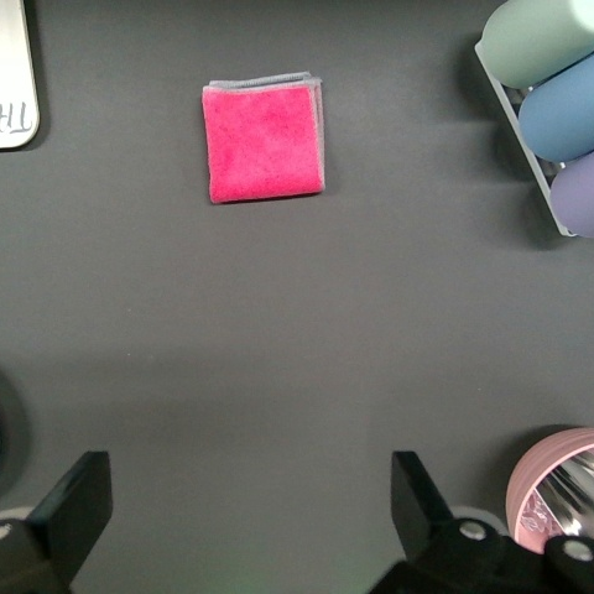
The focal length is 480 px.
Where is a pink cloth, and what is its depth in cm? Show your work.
Location: (265, 139)
Edges: (260, 79), (270, 197)
Size in pixels = sqrt((270 - 260)^2 + (197 - 79)^2) = 118 px
Real size ≈ 12.2 cm
Distance from the camera = focal length * real size / size in pixels = 480 * 12.2 / 118 = 49.6 cm
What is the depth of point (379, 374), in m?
0.552
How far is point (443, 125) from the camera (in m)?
0.503
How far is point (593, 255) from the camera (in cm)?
52.1
